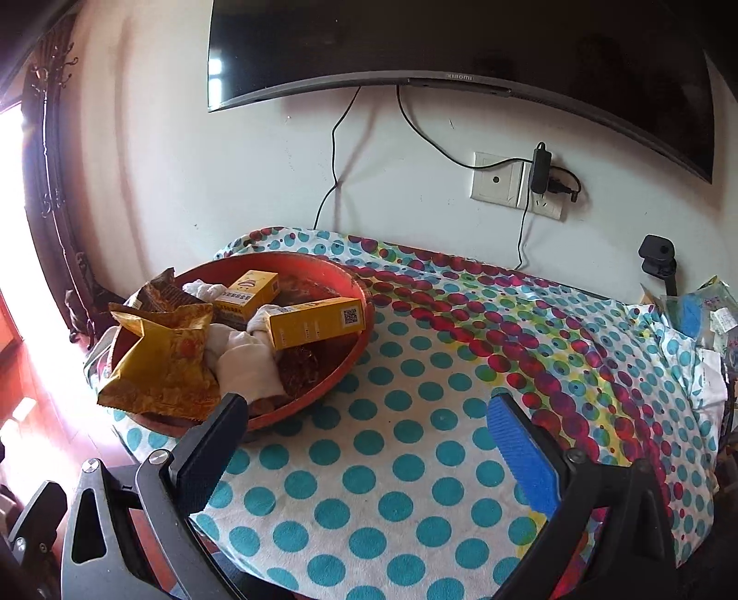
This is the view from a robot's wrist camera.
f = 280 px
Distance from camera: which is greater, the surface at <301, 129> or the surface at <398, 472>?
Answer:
surface at <301, 129>
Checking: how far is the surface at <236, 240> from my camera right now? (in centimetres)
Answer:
54.3
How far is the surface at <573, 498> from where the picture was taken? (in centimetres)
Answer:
4.5
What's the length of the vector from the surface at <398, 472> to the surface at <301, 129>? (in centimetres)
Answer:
59.0
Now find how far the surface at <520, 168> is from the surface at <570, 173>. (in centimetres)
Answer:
9.4
